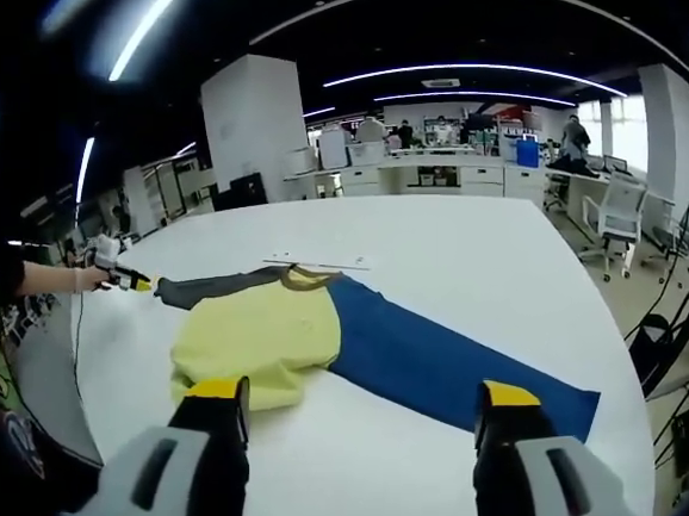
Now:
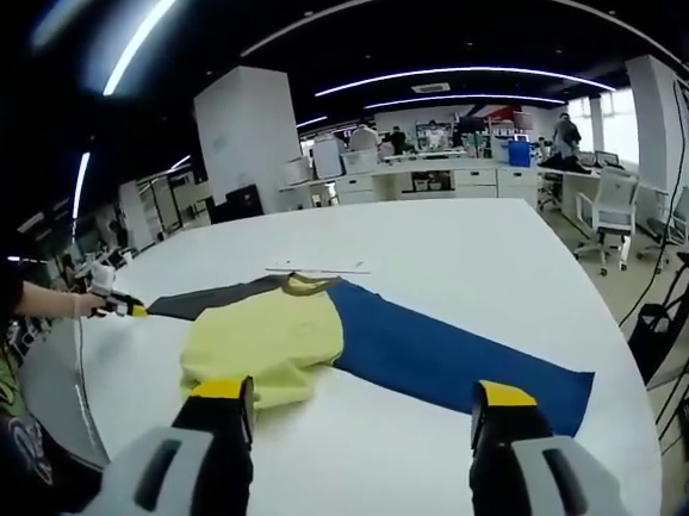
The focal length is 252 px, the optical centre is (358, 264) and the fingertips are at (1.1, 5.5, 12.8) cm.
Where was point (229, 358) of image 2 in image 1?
[224, 353]
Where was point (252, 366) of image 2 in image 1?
[246, 364]
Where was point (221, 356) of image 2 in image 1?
[215, 352]
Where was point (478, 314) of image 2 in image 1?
[479, 318]
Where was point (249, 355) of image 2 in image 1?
[244, 352]
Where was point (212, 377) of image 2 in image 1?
[207, 375]
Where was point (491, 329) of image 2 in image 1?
[492, 336]
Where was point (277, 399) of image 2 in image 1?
[267, 402]
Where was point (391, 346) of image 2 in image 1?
[390, 350]
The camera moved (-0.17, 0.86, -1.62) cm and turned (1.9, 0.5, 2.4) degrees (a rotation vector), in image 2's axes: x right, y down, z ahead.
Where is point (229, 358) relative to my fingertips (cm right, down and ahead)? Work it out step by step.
Match in image 1: (224, 353)
Lens distortion: too large to triangulate
Depth ≈ 29.3 cm
Right of the camera ≈ -17.6 cm
Down from the camera ≈ 12.8 cm
Offset = (right, down, depth) − fingertips = (-17.6, 12.8, 29.3) − (1.1, 5.5, 12.8) = (-18.7, 7.3, 16.5) cm
Would closing now pinch that exact spot? no
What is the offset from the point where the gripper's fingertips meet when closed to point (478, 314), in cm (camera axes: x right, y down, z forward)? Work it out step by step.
Match in image 1: (479, 318)
Lens distortion: small
Corrected for the turn = (479, 318) rotated by (-1.9, -0.5, -2.4) degrees = (480, 321)
Shift in y = 321 − 314 = 7 px, too small to triangulate
Depth ≈ 32.8 cm
Right of the camera ≈ 17.2 cm
Down from the camera ≈ 7.1 cm
Offset = (right, down, depth) − fingertips = (17.2, 7.1, 32.8) − (1.1, 5.5, 12.8) = (16.1, 1.6, 20.0) cm
Would closing now pinch that exact spot? no
